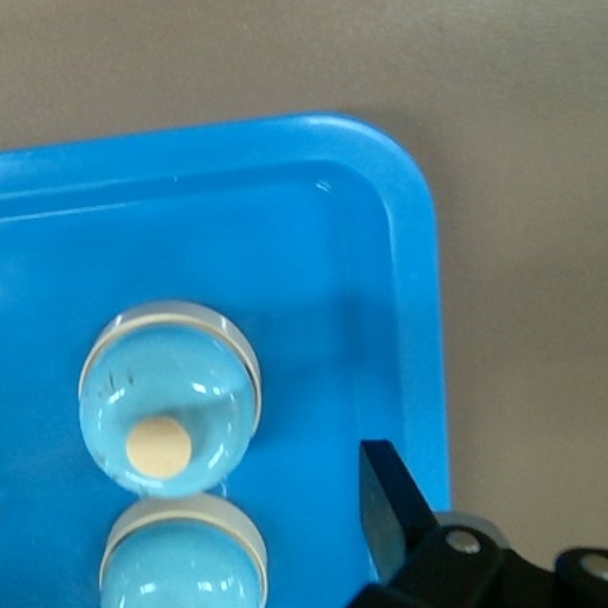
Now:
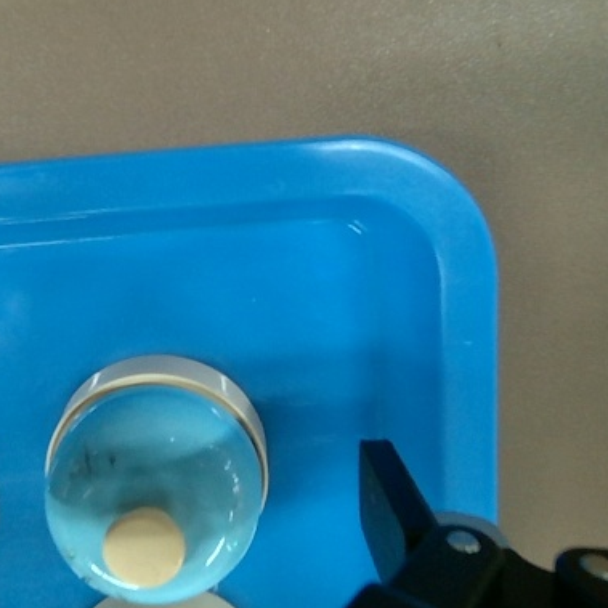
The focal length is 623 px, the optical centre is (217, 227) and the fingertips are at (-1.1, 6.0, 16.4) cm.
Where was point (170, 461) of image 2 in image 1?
[179, 383]
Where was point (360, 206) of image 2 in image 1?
[325, 170]
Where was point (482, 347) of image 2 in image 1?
[425, 283]
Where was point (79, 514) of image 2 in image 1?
[107, 424]
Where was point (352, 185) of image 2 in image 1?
[316, 153]
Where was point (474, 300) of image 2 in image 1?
[417, 246]
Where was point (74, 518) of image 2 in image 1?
[103, 428]
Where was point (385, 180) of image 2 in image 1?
[345, 149]
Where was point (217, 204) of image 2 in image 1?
[207, 172]
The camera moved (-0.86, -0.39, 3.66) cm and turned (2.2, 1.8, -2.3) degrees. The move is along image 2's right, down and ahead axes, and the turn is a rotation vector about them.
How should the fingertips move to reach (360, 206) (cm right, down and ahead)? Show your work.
In image 1: (325, 170)
Lens distortion: small
Without the rotation = (325, 170) rotated by (-2.2, -1.8, 2.3) degrees = (306, 198)
Parallax in x = 306 − 360 = -54 px
Pixels from centre = 306 − 217 = 89 px
Depth = (focal length × move right − pixels from centre × move ahead) ÷ parallax = (623 × (-0.86) − 89 × 3.66) ÷ (-54) = (-535.78 − 325.74) ÷ (-54) = -861.52 ÷ (-54) = 16.0 cm
Right of the camera = (x − centre x) × depth ÷ focal length = (360 − 217) × 16.0 ÷ 623 = 3.7 cm
Down from the camera = (y − centre y) × depth ÷ focal length = (206 − 227) × 16.0 ÷ 623 = -0.5 cm
Offset = (right, down, depth) − fingertips = (3.7, -0.5, 16.0) − (-1.1, 6.0, 16.4) = (4.8, -6.5, -0.4) cm
Would closing now pinch that exact spot? no
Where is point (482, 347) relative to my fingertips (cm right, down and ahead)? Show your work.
In image 1: (425, 283)
Lens distortion: small
Without the rotation = (425, 283) rotated by (-2.2, -1.8, 2.3) degrees = (401, 314)
Parallax in x = 401 − 482 = -81 px
Pixels from centre = 401 − 217 = 184 px
Depth = (focal length × move right − pixels from centre × move ahead) ÷ parallax = (623 × (-0.86) − 184 × 3.66) ÷ (-81) = (-535.78 − 673.44) ÷ (-81) = -1209.22 ÷ (-81) = 14.9 cm
Right of the camera = (x − centre x) × depth ÷ focal length = (482 − 217) × 14.9 ÷ 623 = 6.3 cm
Down from the camera = (y − centre y) × depth ÷ focal length = (347 − 227) × 14.9 ÷ 623 = 2.9 cm
Offset = (right, down, depth) − fingertips = (6.3, 2.9, 14.9) − (-1.1, 6.0, 16.4) = (7.4, -3.1, -1.5) cm
Would closing now pinch that exact spot? no
